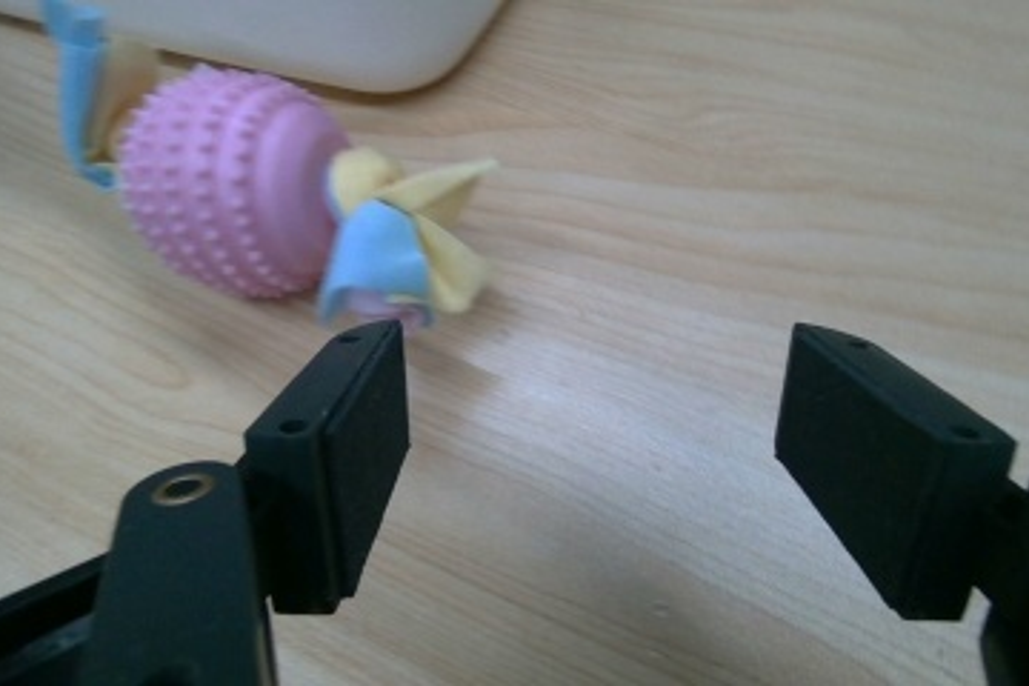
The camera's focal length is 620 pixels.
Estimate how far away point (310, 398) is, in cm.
7.5
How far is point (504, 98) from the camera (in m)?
0.223
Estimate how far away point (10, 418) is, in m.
0.163
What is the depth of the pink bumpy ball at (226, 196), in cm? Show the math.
Actual span ~ 5.2 cm
Edges: (213, 285), (246, 73)
Span in pixels = sqrt((246 - 213)**2 + (285 - 73)**2) = 215 px
Depth = focal length * actual span / span in pixels = 620 * 5.2 / 215 = 15.0 cm
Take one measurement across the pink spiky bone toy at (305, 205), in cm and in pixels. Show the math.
Actual span ~ 11.9 cm
Edges: (60, 112), (487, 274)
Span in pixels = sqrt((487 - 60)**2 + (274 - 112)**2) = 457 px
